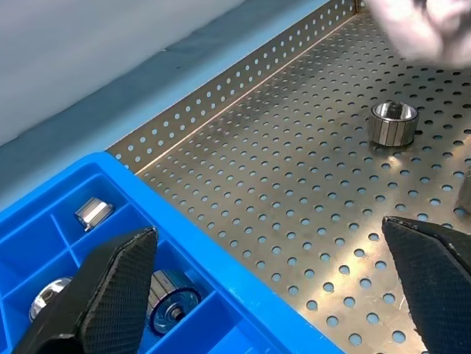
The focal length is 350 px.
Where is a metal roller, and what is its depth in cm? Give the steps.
Position in the image: (393, 120)
Endpoints: (369, 119), (415, 128)
Apparent size = sqrt((415 - 369)^2 + (128 - 119)^2) = 47 px
Actual size ≈ 3.8 cm
Depth = focal length * actual size / apparent size = 350 * 3.8 / 47 = 28.3 cm
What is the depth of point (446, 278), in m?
0.07
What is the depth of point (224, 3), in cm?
58.9
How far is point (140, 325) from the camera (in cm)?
8.8
